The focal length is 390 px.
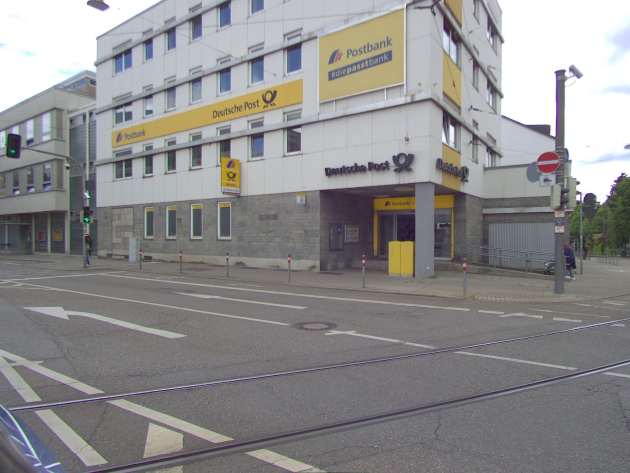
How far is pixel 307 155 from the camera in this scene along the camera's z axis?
17.1m

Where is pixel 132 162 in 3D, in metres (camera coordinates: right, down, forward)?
(-11.51, -4.55, 25.42)

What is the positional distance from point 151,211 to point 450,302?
20575mm

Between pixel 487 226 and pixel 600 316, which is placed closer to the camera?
pixel 600 316

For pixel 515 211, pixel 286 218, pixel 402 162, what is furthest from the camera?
pixel 515 211

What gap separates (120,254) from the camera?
26.4 metres

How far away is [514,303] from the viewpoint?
8.92 m

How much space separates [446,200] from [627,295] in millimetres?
8717

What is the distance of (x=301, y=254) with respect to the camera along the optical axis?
17.3 meters

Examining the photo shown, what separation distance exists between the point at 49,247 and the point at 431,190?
34650 mm

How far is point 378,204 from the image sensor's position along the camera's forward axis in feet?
66.9

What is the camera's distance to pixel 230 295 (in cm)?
1072

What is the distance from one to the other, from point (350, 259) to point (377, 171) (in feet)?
16.7

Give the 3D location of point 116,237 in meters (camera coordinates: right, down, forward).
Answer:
(-13.12, 0.05, 26.65)

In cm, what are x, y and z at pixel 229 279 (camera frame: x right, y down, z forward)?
(-318, 157, 1490)

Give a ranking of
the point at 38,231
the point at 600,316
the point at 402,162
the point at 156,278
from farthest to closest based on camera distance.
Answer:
the point at 38,231, the point at 156,278, the point at 402,162, the point at 600,316

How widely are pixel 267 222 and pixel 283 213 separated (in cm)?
103

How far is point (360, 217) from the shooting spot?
1954 centimetres

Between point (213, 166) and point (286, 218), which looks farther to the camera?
point (213, 166)

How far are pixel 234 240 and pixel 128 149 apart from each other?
11416 mm

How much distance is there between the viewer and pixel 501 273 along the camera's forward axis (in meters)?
15.2

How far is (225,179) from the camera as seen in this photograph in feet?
62.0
